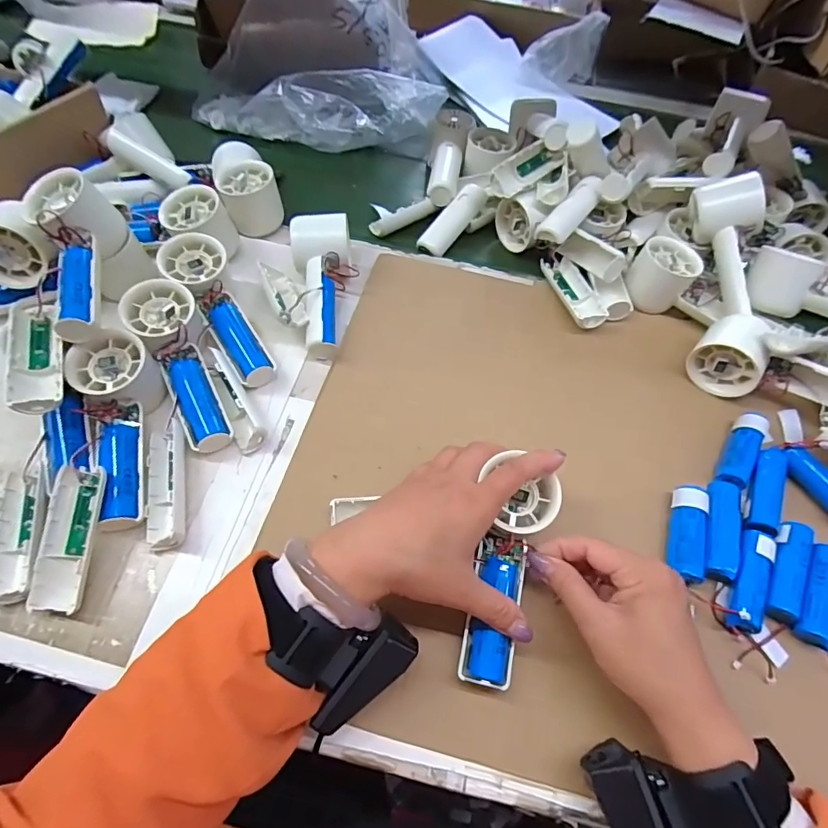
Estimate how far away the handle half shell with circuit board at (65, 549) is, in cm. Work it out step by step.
Endpoints: (81, 469), (51, 612)
True span ≈ 10.0 cm
Apparent span = √((81 - 51)² + (612 - 469)²) = 146 px
Focal length ≈ 490 px
Distance from the camera = focal length × true span / apparent span = 490 × 10.0 / 146 = 33.6 cm
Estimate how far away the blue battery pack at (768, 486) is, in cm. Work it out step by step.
Endpoints: (773, 446), (762, 531)
True span ≈ 6.9 cm
Apparent span = √((773 - 762)² + (531 - 446)²) = 86 px
Distance from the camera = focal length × true span / apparent span = 490 × 6.9 / 86 = 39.3 cm
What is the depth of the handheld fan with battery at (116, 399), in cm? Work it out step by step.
Endpoints: (96, 327), (142, 519)
True span ≈ 15.1 cm
Apparent span = √((142 - 96)² + (519 - 327)²) = 197 px
Distance from the camera = focal length × true span / apparent span = 490 × 15.1 / 197 = 37.6 cm
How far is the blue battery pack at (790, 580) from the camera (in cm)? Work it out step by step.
Endpoints: (799, 522), (781, 623)
True span ≈ 7.5 cm
Apparent span = √((799 - 781)² + (623 - 522)²) = 103 px
Distance from the camera = focal length × true span / apparent span = 490 × 7.5 / 103 = 35.7 cm
